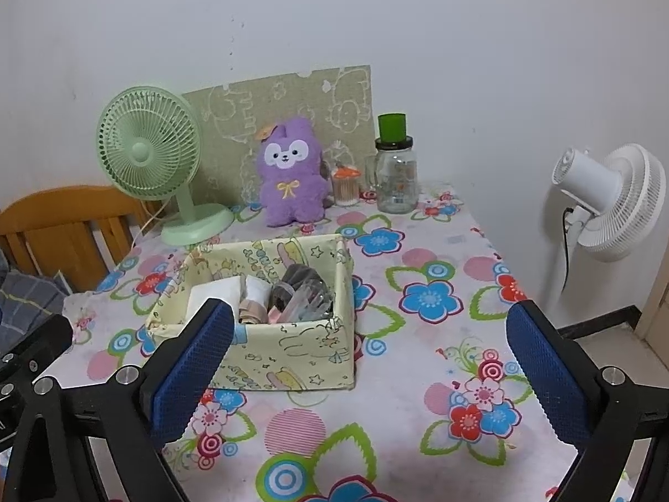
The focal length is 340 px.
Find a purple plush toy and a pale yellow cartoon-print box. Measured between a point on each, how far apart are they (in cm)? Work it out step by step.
Purple plush toy: pixel (293, 188), depth ≈ 63.8 cm
Pale yellow cartoon-print box: pixel (296, 355), depth ≈ 27.6 cm
Difference across the image ≈ 18.4 cm
Depth difference = 63.8 - 27.6 = 36.2 cm
Straight-line distance = sqrt(difference across the image^2 + depth difference^2) = sqrt(18.4^2 + 36.2^2) = 40.6 cm
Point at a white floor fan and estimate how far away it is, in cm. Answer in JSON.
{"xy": [616, 193], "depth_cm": 61.0}
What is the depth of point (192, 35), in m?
0.62
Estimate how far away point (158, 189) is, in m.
0.54
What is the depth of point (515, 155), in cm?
78.0
